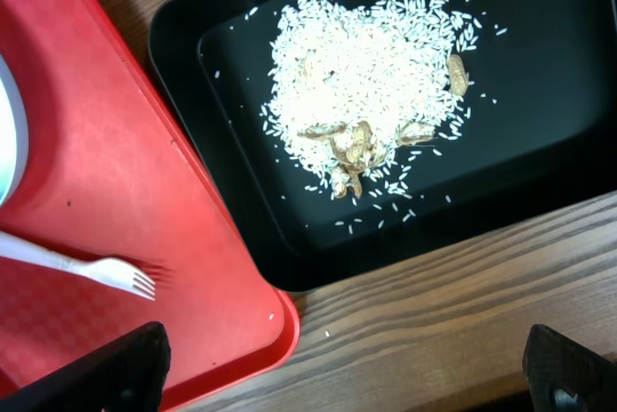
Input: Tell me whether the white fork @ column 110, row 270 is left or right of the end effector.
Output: Left.
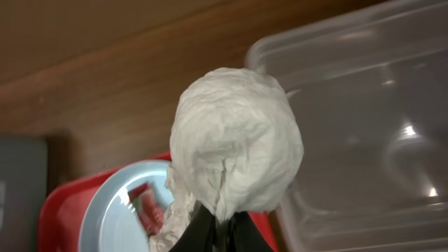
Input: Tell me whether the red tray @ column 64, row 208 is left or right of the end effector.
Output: Left.
